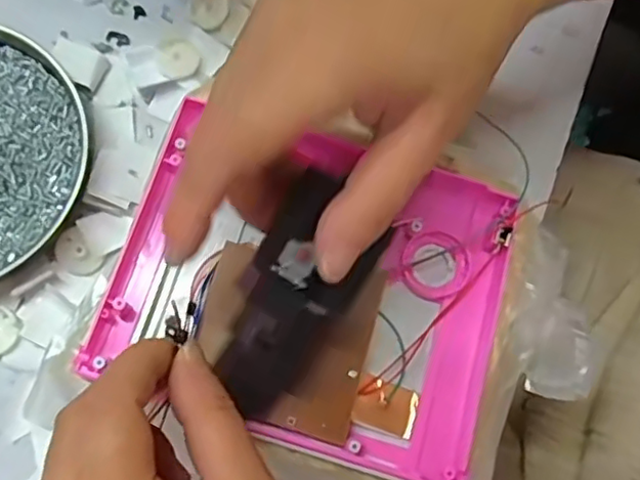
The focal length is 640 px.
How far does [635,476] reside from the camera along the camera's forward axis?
34.3cm

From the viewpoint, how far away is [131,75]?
0.335 m

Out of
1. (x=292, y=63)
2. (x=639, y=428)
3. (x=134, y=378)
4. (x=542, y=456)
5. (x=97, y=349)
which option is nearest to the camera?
(x=292, y=63)

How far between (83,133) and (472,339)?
0.680 ft

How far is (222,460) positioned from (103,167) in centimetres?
16.8

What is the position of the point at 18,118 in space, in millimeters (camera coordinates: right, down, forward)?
(-144, -58, 301)

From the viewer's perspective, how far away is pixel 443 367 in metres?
0.288

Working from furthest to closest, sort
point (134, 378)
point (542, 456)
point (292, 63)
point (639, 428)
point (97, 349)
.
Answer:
1. point (542, 456)
2. point (639, 428)
3. point (97, 349)
4. point (134, 378)
5. point (292, 63)

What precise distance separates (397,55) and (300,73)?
29mm

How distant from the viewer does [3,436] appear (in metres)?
0.290

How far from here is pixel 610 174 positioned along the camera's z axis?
1.492 ft

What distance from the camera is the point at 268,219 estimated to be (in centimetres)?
23.6

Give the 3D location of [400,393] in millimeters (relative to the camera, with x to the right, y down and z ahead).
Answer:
(35, 66, 280)

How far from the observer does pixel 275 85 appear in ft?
0.593

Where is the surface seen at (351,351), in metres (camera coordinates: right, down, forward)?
(0.013, 0.048, 0.278)

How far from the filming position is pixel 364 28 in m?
0.184

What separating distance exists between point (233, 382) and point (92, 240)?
0.105 meters

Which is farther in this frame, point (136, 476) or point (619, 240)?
point (619, 240)

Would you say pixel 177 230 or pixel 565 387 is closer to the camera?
pixel 177 230

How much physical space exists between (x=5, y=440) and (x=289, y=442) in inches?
5.23

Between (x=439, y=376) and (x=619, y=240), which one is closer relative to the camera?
(x=439, y=376)

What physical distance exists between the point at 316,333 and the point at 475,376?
0.074 meters

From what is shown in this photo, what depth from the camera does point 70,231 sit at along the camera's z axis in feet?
1.004
